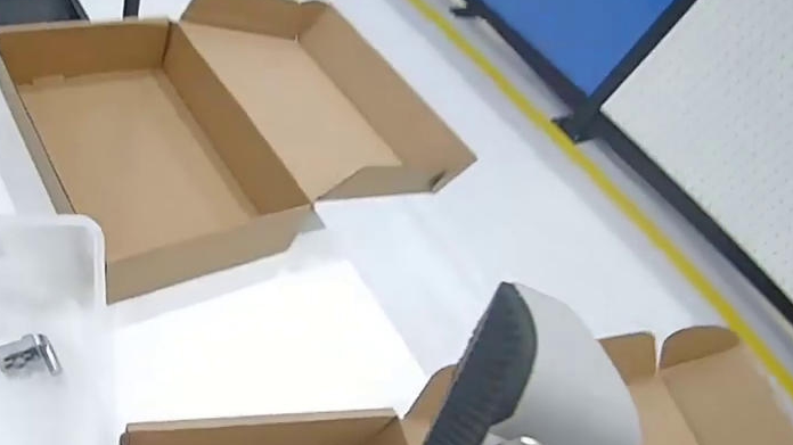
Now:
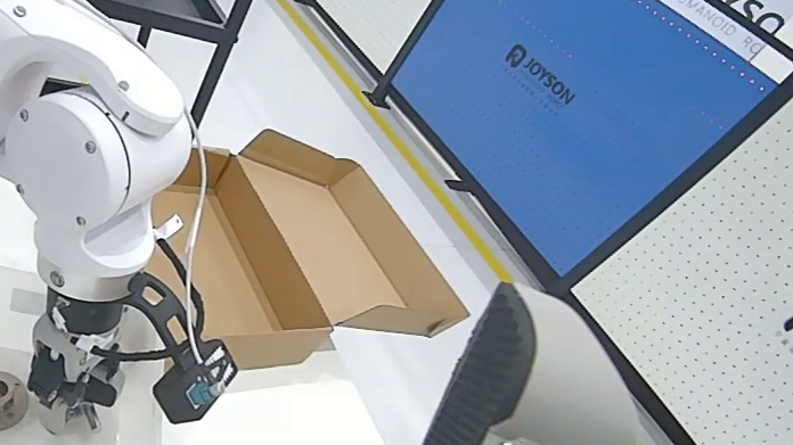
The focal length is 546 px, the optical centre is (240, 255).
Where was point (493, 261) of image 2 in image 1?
[511, 91]
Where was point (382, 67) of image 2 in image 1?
out of view
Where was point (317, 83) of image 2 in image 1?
out of view
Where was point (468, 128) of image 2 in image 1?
out of view
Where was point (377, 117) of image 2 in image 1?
out of view
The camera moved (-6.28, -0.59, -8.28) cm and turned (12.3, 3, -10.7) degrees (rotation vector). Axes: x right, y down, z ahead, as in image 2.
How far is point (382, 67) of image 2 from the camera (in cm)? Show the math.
Match in image 1: out of view, so can't triangulate
Estimated depth ≈ 237.4 cm
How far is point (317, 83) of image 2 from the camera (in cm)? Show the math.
Match in image 1: out of view, so can't triangulate
Estimated depth ≈ 229.9 cm
